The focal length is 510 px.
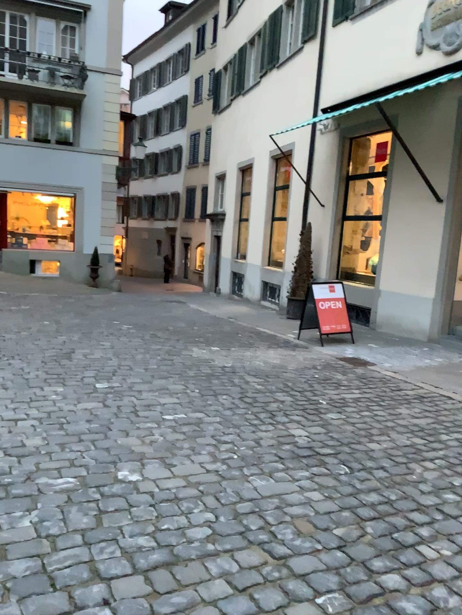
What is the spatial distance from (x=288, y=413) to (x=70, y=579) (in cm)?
253

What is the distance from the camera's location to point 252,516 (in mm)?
2477

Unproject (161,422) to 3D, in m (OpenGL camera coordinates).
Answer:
(-0.50, -0.88, -3.68)

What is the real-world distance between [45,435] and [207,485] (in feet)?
3.76

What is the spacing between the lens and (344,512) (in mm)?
2596

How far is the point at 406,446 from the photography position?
3641mm

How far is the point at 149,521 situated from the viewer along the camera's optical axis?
2.34 m

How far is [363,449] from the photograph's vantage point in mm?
3508

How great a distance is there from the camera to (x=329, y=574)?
2.09 meters

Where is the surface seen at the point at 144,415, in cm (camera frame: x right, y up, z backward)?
(-64, -86, -379)

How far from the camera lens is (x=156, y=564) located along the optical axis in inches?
79.7

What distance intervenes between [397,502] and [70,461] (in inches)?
71.7

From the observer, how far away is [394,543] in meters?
2.35

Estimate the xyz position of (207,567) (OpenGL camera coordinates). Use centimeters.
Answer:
(-9, -107, -205)

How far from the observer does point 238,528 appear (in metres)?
2.36
